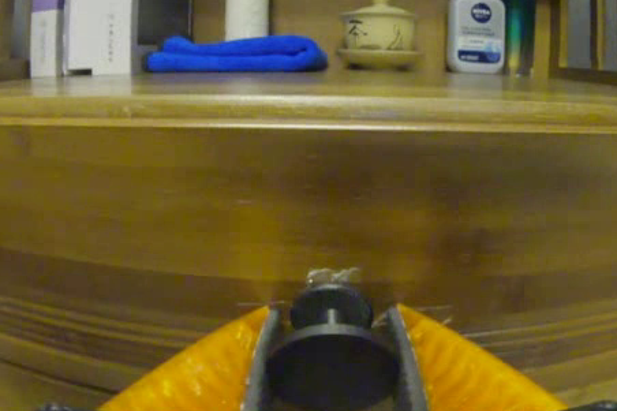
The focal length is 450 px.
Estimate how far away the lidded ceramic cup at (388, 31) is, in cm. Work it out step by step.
Actual size ~ 6.8 cm
Endpoints: (342, 29), (415, 33)
Size in pixels = sqrt((415 - 342)**2 + (33 - 29)**2) = 73 px
Distance = focal length * actual size / size in pixels = 450 * 6.8 / 73 = 41.9 cm
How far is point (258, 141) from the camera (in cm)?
13.0
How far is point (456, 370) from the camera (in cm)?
10.0
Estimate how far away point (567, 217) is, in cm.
13.8
